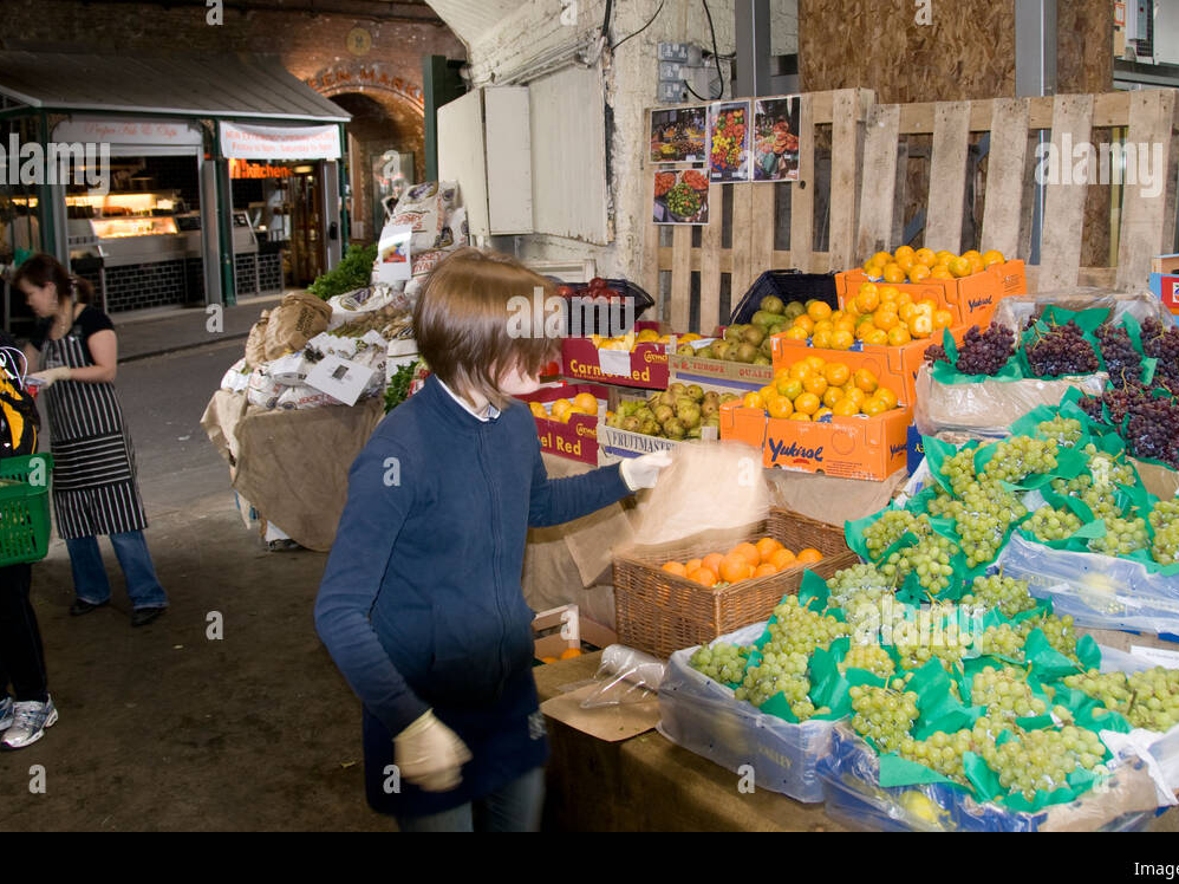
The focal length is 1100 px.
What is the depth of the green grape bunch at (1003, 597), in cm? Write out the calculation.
Opposite edges: (971, 584), (1036, 604)
Actual span ≈ 17.6 cm
Span in the image = √((1036 − 971)² + (604 − 584)²) = 68 px
Depth = focal length × actual span ÷ span in the image = 1100 × 17.6 ÷ 68 = 284.7 cm
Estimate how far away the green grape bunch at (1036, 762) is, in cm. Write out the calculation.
Opposite edges: (999, 782), (1097, 734)
Actual span ≈ 22.4 cm
Span in the image = √((1097 − 999)² + (782 − 734)²) = 109 px
Depth = focal length × actual span ÷ span in the image = 1100 × 22.4 ÷ 109 = 226.1 cm
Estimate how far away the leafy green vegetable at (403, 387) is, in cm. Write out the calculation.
Opposite edges: (421, 366), (384, 411)
Actual span ≈ 33.0 cm
Span in the image = √((421 − 384)² + (411 − 366)²) = 58 px
Depth = focal length × actual span ÷ span in the image = 1100 × 33.0 ÷ 58 = 625.9 cm
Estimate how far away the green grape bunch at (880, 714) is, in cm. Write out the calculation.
Opposite edges: (852, 716), (918, 716)
Actual span ≈ 14.6 cm
Span in the image = 918 − 852 = 66 px
Depth = focal length × actual span ÷ span in the image = 1100 × 14.6 ÷ 66 = 243.3 cm
